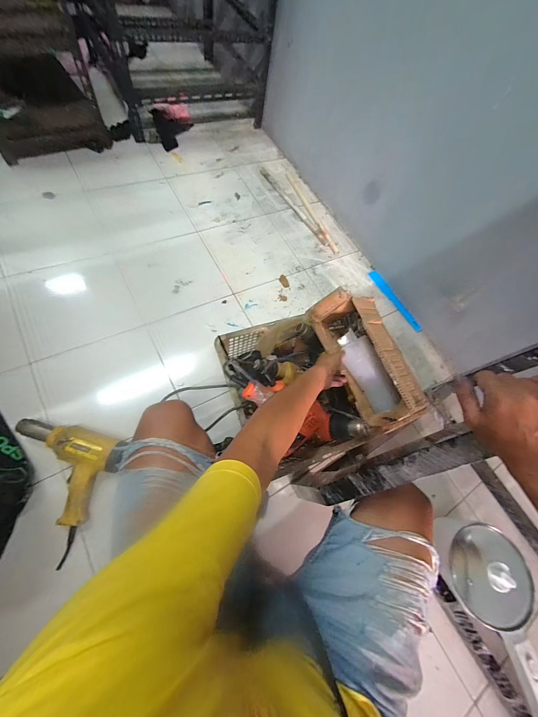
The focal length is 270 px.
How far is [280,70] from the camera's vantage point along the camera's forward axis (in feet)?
3.503

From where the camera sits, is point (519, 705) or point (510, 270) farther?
point (510, 270)

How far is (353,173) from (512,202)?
0.545 meters

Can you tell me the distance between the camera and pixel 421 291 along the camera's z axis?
936 mm

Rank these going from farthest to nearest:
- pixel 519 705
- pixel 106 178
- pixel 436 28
pixel 106 178, pixel 436 28, pixel 519 705

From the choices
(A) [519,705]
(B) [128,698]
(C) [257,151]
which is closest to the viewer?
(B) [128,698]

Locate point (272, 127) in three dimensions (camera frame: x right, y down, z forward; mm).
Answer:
(14, -1054, 1215)

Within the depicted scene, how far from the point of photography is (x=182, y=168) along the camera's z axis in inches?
41.91

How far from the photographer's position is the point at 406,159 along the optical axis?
2.766 ft

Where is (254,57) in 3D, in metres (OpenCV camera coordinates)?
(-0.067, -1.370, 1.216)

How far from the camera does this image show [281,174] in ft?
3.773

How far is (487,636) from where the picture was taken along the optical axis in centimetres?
61.0

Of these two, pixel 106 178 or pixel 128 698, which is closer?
pixel 128 698

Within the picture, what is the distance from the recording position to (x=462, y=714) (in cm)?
55.6

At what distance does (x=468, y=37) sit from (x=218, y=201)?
79.9cm

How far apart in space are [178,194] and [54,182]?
1.295 feet

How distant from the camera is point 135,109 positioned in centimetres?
97.6

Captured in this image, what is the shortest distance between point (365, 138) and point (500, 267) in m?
0.626

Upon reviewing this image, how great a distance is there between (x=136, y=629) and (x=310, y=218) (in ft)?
3.926

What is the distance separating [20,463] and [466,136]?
4.416ft

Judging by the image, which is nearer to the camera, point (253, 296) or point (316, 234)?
point (253, 296)

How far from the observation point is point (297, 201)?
1.105 meters

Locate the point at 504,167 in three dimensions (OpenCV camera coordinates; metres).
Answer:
(0.582, -0.474, 0.661)
